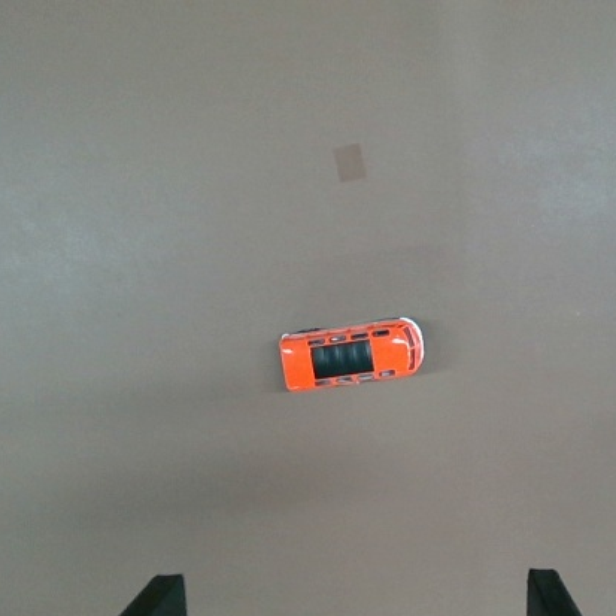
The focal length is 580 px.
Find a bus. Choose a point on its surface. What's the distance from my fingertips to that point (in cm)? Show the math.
Where the fingertips would meet: pixel (360, 583), depth: about 16.4 cm
Bus: pixel (349, 355), depth: about 48.2 cm
Forward = object depth - fingertip depth = 48.2 - 16.4 = 31.8 cm
Right of the fingertips: about -2.9 cm
Down from the fingertips: about -6.9 cm
Straight-line distance = sqrt(forward^2 + right^2 + down^2) = sqrt(31.8^2 + (-2.9)^2 + (-6.9)^2) = 32.7 cm
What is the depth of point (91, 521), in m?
0.56
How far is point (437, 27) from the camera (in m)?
0.48
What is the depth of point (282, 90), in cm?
49.2
